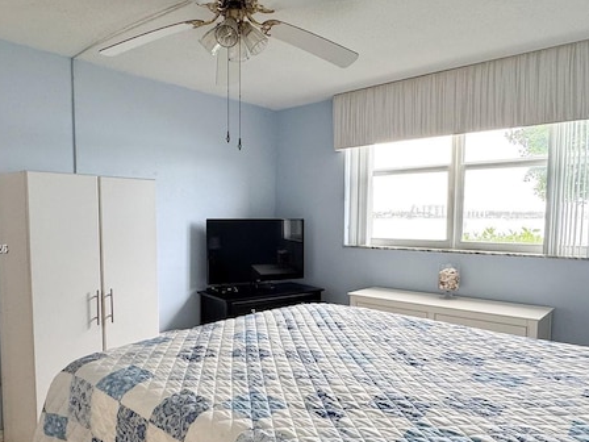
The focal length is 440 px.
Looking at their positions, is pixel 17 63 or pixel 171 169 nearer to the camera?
pixel 17 63

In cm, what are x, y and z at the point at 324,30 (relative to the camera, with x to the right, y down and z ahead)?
(16, -110, 267)

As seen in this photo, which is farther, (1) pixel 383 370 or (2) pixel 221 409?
(1) pixel 383 370

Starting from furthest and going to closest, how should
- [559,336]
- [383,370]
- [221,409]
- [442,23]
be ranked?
1. [559,336]
2. [442,23]
3. [383,370]
4. [221,409]

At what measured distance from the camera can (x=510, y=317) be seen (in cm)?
292

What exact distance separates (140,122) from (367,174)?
6.61 feet

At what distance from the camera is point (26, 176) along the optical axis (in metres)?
2.29

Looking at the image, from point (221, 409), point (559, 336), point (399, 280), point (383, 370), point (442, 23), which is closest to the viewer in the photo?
point (221, 409)

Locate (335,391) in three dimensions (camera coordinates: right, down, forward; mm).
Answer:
(129, 540, 1383)

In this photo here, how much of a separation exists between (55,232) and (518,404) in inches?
91.4

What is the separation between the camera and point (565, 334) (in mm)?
3114

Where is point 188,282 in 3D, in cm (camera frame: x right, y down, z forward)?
(-94, 54, 381)

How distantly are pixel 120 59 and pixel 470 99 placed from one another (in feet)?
8.24

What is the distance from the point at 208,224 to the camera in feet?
12.5

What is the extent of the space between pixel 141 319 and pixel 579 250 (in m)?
2.94

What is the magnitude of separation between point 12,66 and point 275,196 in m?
2.61

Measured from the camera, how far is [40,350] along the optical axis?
2307mm

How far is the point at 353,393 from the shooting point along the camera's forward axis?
1368 millimetres

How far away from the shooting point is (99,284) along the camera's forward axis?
2.61 m

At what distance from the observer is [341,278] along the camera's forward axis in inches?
166

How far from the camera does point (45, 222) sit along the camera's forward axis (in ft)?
7.71

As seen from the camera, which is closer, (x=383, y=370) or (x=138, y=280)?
(x=383, y=370)

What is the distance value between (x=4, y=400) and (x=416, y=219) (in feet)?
10.9
